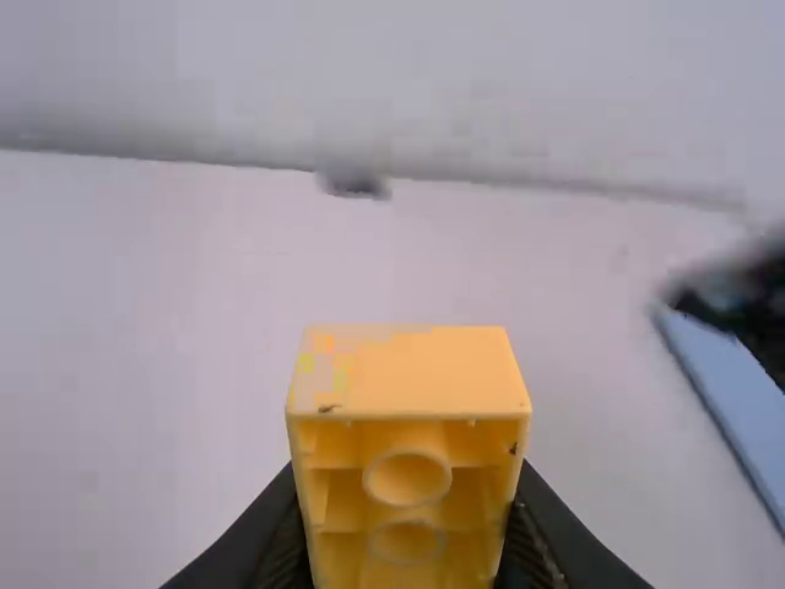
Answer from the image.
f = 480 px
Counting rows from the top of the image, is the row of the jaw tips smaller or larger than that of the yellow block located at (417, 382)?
larger
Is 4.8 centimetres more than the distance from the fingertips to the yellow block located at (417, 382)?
yes
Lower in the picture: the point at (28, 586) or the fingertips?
the point at (28, 586)
